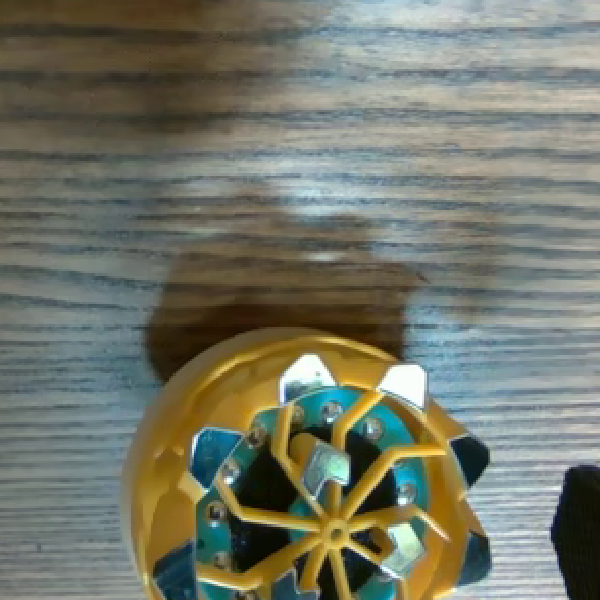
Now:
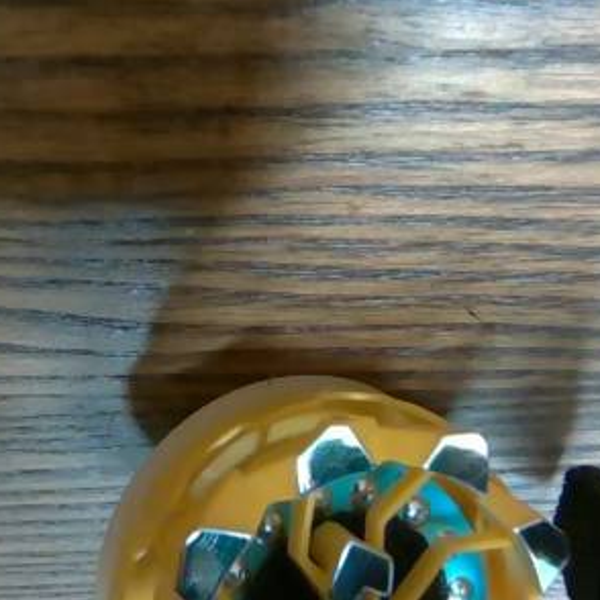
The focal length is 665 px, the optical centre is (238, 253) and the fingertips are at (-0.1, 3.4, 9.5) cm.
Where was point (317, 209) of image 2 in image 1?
[297, 192]
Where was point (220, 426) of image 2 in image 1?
[217, 364]
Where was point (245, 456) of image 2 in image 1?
[238, 382]
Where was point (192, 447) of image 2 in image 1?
[195, 381]
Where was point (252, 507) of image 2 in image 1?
[244, 413]
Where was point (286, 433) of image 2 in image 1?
[270, 365]
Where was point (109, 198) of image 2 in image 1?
[135, 182]
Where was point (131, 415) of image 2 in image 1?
[148, 360]
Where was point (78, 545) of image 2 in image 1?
[100, 472]
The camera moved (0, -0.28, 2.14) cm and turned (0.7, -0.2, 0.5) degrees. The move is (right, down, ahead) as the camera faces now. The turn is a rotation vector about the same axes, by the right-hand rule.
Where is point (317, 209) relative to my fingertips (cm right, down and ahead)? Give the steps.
Match in image 1: (297, 192)
Lens distortion: small
With the camera's turn undone = (297, 192) rotated by (-0.7, 0.2, -0.5) degrees = (299, 200)
Shift in x = 299 - 317 = -18 px
Pixels from centre = 299 - 238 = 61 px
Depth = (focal length · move right - pixels from centre · move ahead) / shift = (665 · 0 - 61 · 2.14) / (-18) = (0 - 130.54) / (-18) = -130.54 / (-18) = 7.3 cm
Right of the camera = (x - centre x) · depth / focal length = (317 - 238) · 7.3 / 665 = 0.9 cm
Down from the camera = (y - centre y) · depth / focal length = (209 - 253) · 7.3 / 665 = -0.5 cm
From the fingertips = (right, down, depth) - fingertips = (0.9, -0.5, 7.3) - (-0.1, 3.4, 9.5) = (1.0, -3.9, -2.2) cm
Would the fingertips close on that exact spot? no
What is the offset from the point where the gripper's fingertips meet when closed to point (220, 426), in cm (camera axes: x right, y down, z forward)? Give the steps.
Match in image 1: (217, 364)
Lens distortion: small
With the camera's turn undone = (217, 364) rotated by (-0.7, 0.2, -0.5) degrees = (220, 373)
Shift in y = 373 - 426 = -53 px
Pixels from centre = 373 - 253 = 120 px
Depth = (focal length · move down - pixels from centre · move ahead) / shift = (665 · (-0.28) - 120 · 2.14) / (-53) = (-186.2 - 256.8) / (-53) = -443 / (-53) = 8.4 cm
Right of the camera = (x - centre x) · depth / focal length = (220 - 238) · 8.4 / 665 = -0.2 cm
Down from the camera = (y - centre y) · depth / focal length = (426 - 253) · 8.4 / 665 = 2.2 cm
From the fingertips = (right, down, depth) - fingertips = (-0.2, 2.2, 8.4) - (-0.1, 3.4, 9.5) = (-0.1, -1.2, -1.1) cm
Would the fingertips close on that exact spot? maybe
